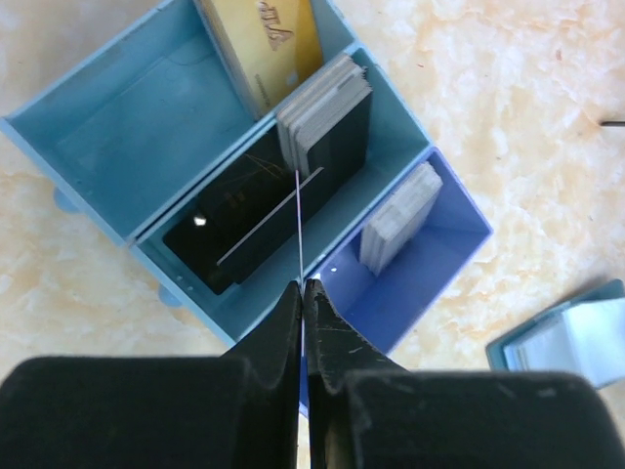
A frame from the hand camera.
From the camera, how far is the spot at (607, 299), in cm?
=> 39.0 centimetres
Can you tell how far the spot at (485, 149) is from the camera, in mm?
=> 361 millimetres
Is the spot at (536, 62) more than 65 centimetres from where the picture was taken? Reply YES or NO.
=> NO
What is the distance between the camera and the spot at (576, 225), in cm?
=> 40.5 centimetres
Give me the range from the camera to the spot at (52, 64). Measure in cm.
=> 24.4 centimetres
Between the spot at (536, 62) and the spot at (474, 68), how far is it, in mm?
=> 70 millimetres
